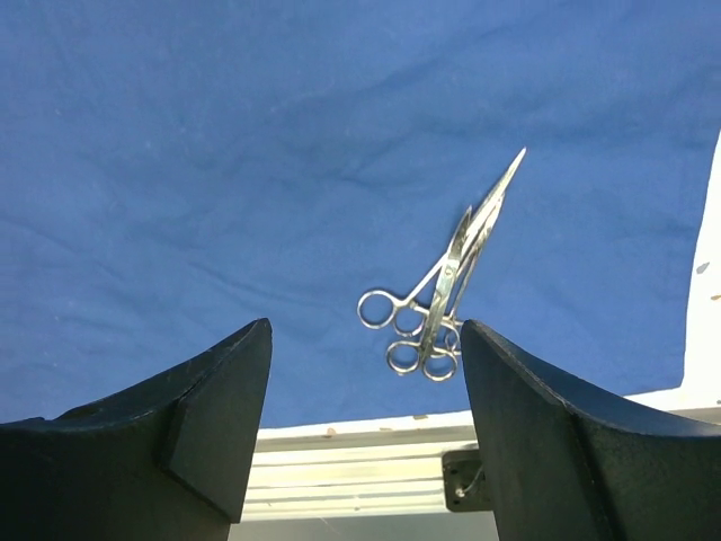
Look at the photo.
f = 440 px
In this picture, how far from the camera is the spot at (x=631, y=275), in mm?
approximately 295 millimeters
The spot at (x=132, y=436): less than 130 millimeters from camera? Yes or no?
yes
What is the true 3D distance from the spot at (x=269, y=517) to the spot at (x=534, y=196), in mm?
approximately 390 millimeters
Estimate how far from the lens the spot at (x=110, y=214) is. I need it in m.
approximately 0.295 meters
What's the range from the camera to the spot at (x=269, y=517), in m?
approximately 0.439 meters
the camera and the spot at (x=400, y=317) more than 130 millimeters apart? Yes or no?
yes
